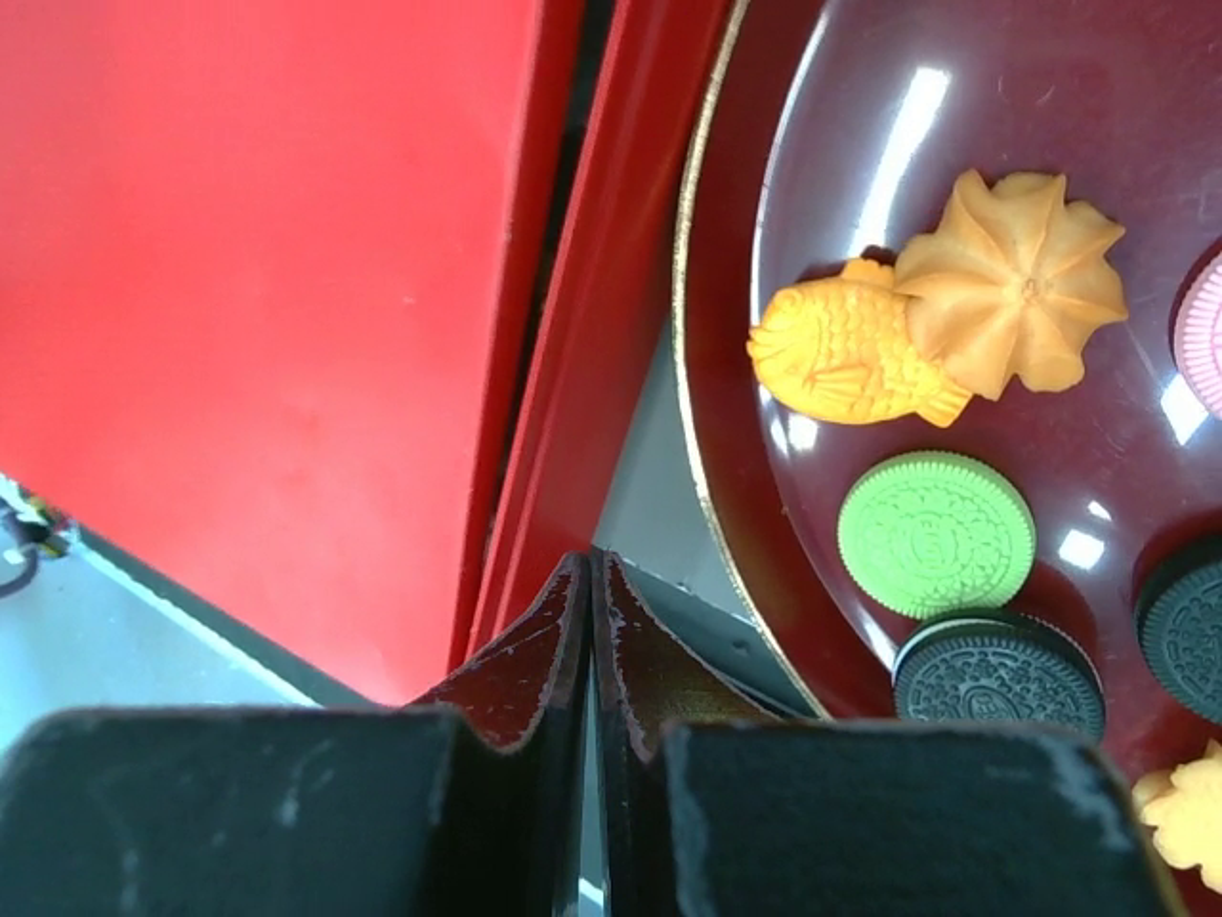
Input: If the fish-shaped cookie at pixel 833,354 started tipping sideways toward the pink disc at pixel 1198,323, which side of the fish-shaped cookie at pixel 833,354, right or left as the camera sees it, would need a brace?
Output: right
Input: If the orange flower cookie at pixel 1177,801 is dragged toward the green disc at pixel 936,535, which side of the orange flower cookie at pixel 1177,801 leads, left or right?
Output: left
Input: Which side of the orange flower cookie at pixel 1177,801 needs a block so the fish-shaped cookie at pixel 833,354 can't slide sideways into it, right or left, from the camera's view?
Output: left
Input: Knock the green disc at pixel 936,535 into the pink disc at pixel 1198,323: which way does the pink disc at pixel 1198,323 go on camera, right or left?
Output: right
